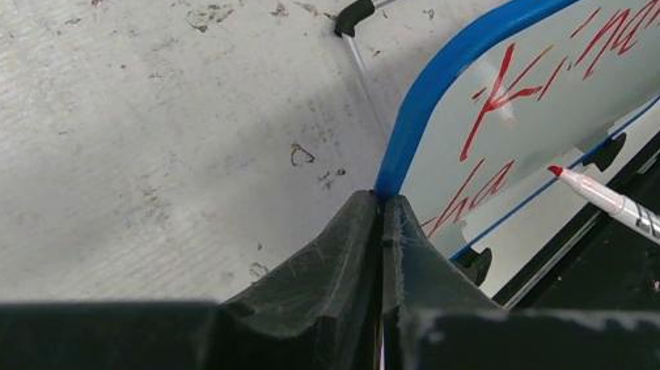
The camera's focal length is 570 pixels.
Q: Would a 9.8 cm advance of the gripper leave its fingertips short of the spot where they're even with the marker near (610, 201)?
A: no
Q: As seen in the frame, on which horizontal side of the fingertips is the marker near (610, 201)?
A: right
